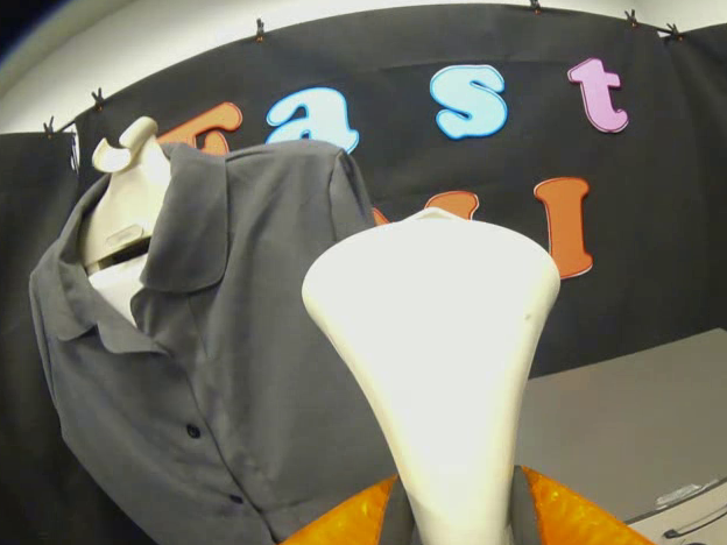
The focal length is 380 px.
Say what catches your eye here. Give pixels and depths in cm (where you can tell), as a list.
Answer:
- mannequin [125,202]
- shirt [216,353]: 32.7 cm
- grey desk [680,411]: 34.0 cm
- garment steamer [435,375]: 11.3 cm

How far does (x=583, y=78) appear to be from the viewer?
2.855 feet

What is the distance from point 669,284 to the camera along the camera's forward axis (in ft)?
3.23

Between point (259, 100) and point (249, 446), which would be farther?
point (259, 100)

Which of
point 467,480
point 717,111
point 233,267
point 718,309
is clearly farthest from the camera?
point 718,309

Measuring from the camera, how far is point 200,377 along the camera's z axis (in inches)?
12.92

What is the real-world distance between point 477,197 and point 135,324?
0.87 meters

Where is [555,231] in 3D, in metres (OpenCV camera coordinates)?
(0.534, -0.150, 0.986)

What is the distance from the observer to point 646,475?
10.58 inches

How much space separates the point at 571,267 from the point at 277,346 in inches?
38.21

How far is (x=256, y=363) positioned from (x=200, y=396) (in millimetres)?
74

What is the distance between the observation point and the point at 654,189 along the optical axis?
925 millimetres

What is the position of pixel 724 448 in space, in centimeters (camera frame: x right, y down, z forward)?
(41.4, 23.1, 24.8)

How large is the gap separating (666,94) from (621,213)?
0.56m

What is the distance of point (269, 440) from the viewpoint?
1.085ft

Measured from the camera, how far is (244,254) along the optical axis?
1.063 ft

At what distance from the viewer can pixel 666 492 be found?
0.23 m

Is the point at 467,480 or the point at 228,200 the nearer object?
the point at 467,480
